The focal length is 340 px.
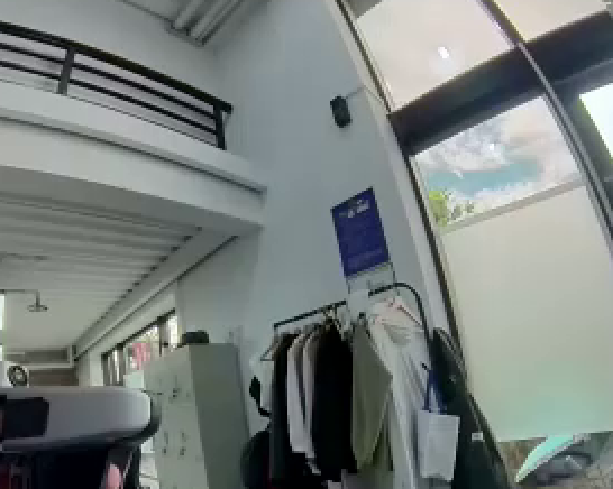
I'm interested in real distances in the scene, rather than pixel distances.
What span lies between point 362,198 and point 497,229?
0.782 m

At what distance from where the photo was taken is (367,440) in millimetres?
1171

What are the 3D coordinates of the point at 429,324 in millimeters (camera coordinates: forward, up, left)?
(1465, -335, -560)

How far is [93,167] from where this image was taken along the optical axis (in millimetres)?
1709

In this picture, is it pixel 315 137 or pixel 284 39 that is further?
pixel 284 39

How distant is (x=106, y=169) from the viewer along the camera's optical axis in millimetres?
1769

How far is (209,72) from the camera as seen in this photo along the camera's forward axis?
3.393 metres

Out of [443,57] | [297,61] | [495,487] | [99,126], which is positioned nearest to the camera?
[495,487]

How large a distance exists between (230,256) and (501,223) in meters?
1.966

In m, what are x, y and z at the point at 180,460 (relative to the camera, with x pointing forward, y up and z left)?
(2.092, -1.594, 0.958)

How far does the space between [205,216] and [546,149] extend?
211.5 cm

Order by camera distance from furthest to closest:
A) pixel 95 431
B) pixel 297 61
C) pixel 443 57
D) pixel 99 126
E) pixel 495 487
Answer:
pixel 297 61, pixel 443 57, pixel 99 126, pixel 495 487, pixel 95 431

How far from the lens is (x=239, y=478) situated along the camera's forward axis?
203.7cm

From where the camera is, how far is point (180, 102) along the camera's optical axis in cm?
275.8

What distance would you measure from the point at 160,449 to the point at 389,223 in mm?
2461

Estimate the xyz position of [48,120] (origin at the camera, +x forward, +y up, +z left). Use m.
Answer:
(1.529, 0.729, 1.290)

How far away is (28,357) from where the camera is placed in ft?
14.227

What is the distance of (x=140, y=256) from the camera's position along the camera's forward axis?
318.4cm

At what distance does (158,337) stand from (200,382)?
1987mm

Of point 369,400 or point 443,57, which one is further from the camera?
point 443,57

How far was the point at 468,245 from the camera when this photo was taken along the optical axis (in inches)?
76.49

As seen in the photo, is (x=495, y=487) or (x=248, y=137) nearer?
(x=495, y=487)

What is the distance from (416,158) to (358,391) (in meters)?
1.616
